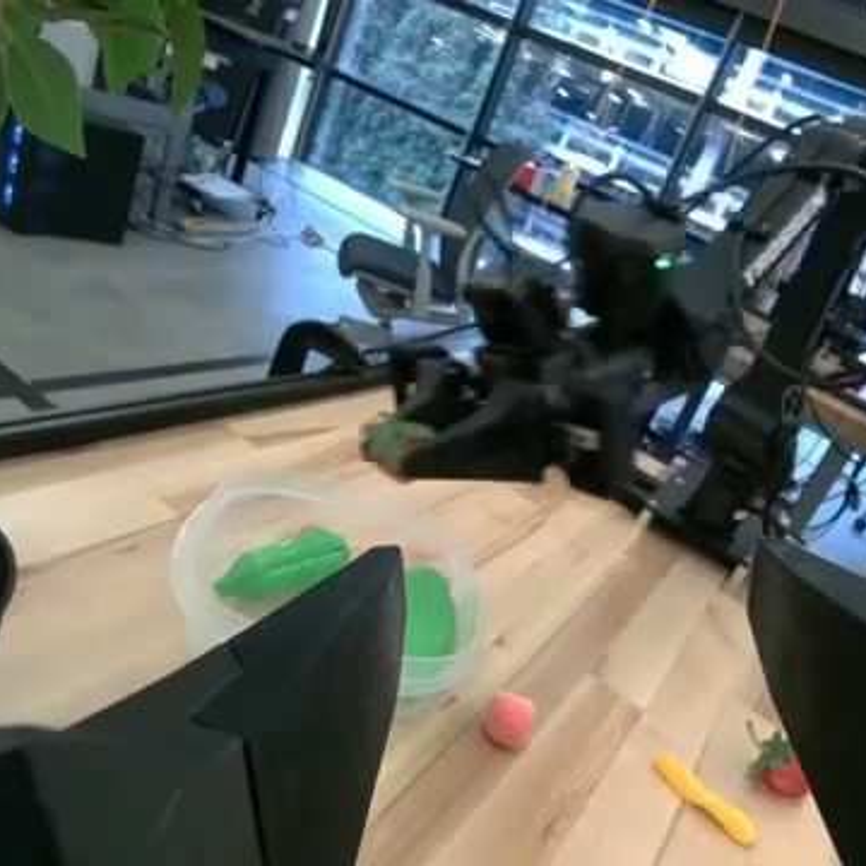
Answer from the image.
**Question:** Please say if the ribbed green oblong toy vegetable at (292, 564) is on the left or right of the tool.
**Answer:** left

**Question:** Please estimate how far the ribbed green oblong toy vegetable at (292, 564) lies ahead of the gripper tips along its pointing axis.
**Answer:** approximately 31.0 centimetres

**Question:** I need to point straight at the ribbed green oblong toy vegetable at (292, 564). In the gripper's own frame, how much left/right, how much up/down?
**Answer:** 13.4 centimetres to the left / 16.9 centimetres down

